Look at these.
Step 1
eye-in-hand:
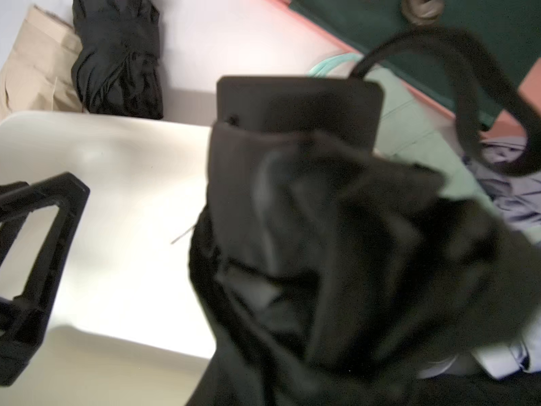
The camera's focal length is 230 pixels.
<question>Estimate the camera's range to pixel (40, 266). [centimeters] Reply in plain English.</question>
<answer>Somewhere near 10.5 cm.</answer>
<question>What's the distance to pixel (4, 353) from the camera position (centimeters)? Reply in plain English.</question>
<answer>The camera is 9.4 cm from pixel (4, 353).</answer>
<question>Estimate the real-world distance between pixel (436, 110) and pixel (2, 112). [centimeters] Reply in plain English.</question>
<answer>Straight line: 46.0 cm.</answer>
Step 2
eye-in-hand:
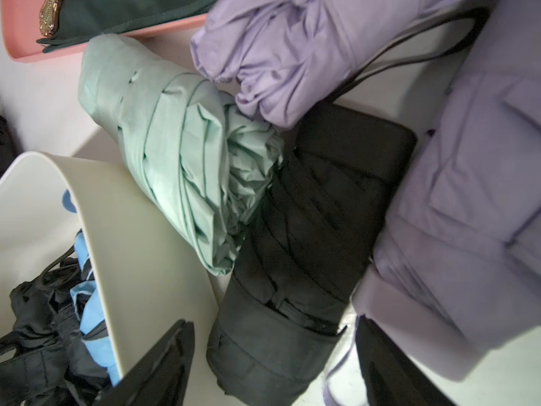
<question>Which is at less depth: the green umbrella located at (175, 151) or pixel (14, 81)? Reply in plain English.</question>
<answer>The green umbrella located at (175, 151), it seems.</answer>
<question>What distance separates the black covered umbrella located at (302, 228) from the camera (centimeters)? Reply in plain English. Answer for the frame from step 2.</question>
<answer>I'd say 10.7 cm.</answer>
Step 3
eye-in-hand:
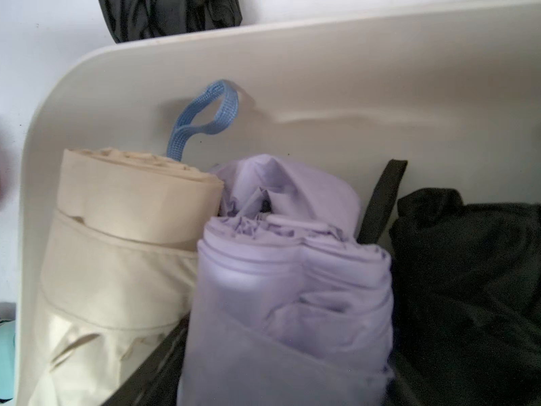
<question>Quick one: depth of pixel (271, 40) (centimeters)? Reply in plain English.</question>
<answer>Its depth is about 8.7 cm.</answer>
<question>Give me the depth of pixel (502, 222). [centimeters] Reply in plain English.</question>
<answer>Around 7.9 cm.</answer>
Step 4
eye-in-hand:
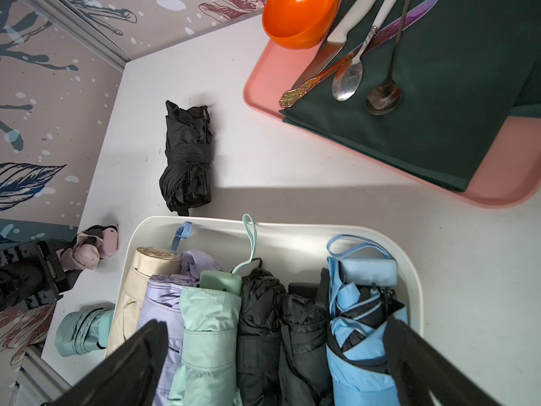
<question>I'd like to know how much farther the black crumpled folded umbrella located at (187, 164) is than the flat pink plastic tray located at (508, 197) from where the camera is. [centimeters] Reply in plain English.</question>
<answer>by 14.4 cm</answer>
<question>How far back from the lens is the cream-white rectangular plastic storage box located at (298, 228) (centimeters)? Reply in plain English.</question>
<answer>Roughly 23.5 cm from the viewpoint.</answer>
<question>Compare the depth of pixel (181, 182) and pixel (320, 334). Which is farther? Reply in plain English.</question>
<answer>Pixel (181, 182) is more distant.</answer>
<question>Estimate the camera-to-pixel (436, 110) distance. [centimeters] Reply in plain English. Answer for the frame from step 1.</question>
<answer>22.7 cm or so.</answer>
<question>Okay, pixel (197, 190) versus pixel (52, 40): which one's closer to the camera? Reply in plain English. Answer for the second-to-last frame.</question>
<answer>It looks like pixel (197, 190) is nearer.</answer>
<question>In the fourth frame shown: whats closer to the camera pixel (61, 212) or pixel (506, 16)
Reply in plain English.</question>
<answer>Pixel (506, 16) is closest.</answer>
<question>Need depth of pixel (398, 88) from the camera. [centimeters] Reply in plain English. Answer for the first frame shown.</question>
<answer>It's about 19.4 cm away.</answer>
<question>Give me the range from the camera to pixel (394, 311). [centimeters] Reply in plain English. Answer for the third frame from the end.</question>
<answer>It's roughly 9.6 cm from the lens.</answer>
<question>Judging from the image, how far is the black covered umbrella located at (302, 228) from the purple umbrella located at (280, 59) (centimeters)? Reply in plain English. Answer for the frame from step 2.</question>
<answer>Roughly 6.6 cm in a straight line.</answer>
